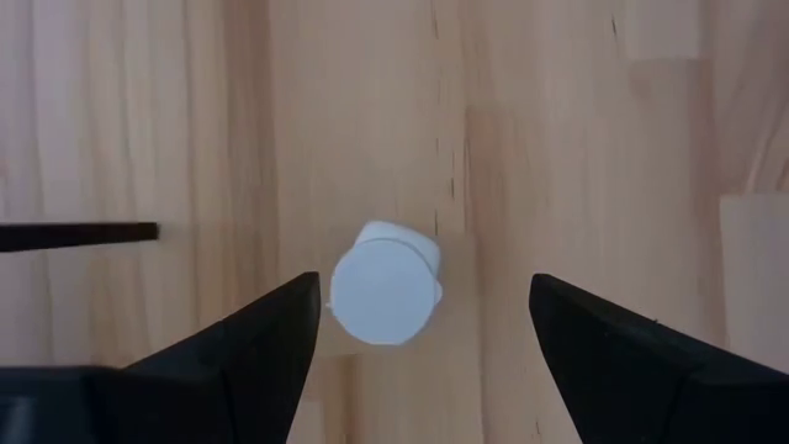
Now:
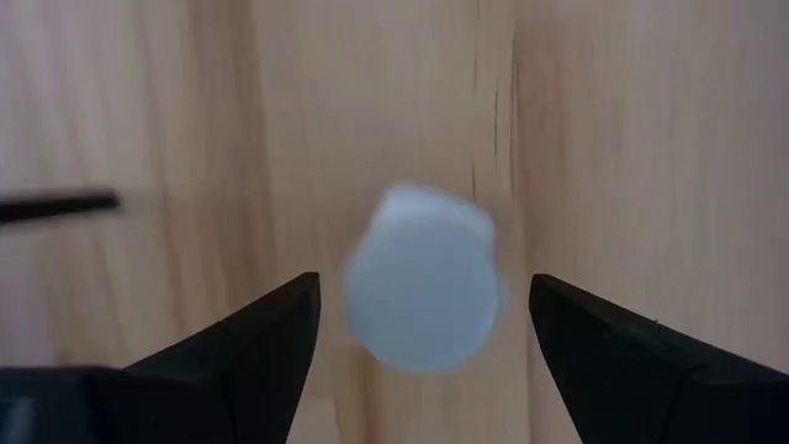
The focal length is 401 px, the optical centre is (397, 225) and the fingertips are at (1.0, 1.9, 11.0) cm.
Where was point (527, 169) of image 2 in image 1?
[477, 213]
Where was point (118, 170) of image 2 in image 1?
[161, 209]
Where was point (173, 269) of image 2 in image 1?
[196, 288]
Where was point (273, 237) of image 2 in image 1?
[277, 262]
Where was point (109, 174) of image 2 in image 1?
[153, 211]
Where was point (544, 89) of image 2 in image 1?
[490, 157]
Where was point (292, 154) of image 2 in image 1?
[297, 198]
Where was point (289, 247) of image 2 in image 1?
[289, 270]
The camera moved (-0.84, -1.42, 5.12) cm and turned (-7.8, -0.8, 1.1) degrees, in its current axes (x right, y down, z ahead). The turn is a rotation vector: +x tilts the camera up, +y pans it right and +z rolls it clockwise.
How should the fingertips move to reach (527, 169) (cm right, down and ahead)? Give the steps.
Match in image 1: (477, 213)
Lens distortion: small
With the camera's turn undone = (477, 213) rotated by (7.8, 0.8, -1.1) degrees = (483, 156)
Disparity in x = 483 - 527 = -44 px
Pixels from centre = 483 - 397 = 86 px
Depth = (focal length × move right - pixels from centre × move ahead) / disparity = (401 × (-0.84) - 86 × 5.12) / (-44) = (-336.84 - 440.32) / (-44) = -777.16 / (-44) = 17.7 cm
Right of the camera = (x - centre x) × depth / focal length = (527 - 397) × 17.7 / 401 = 5.7 cm
Down from the camera = (y - centre y) × depth / focal length = (169 - 225) × 17.7 / 401 = -2.5 cm
From the fingertips = (right, down, depth) - fingertips = (5.7, -2.5, 17.7) - (1.0, 1.9, 11.0) = (4.7, -4.4, 6.7) cm
Between the fingers? no
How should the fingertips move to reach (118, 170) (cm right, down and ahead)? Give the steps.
Match in image 1: (161, 209)
Lens distortion: small
With the camera's turn undone = (161, 209) rotated by (7.8, 0.8, -1.1) degrees = (164, 159)
Disparity in x = 164 - 118 = 46 px
Pixels from centre = 164 - 397 = -233 px
Depth = (focal length × move right - pixels from centre × move ahead) / disparity = (401 × (-0.84) - (-233) × 5.12) / 46 = (-336.84 - (-1192.96)) / 46 = 856.12 / 46 = 18.6 cm
Right of the camera = (x - centre x) × depth / focal length = (118 - 397) × 18.6 / 401 = -12.9 cm
Down from the camera = (y - centre y) × depth / focal length = (170 - 225) × 18.6 / 401 = -2.6 cm
From the fingertips = (right, down, depth) - fingertips = (-12.9, -2.6, 18.6) - (1.0, 1.9, 11.0) = (-13.9, -4.5, 7.6) cm
Between the fingers? no
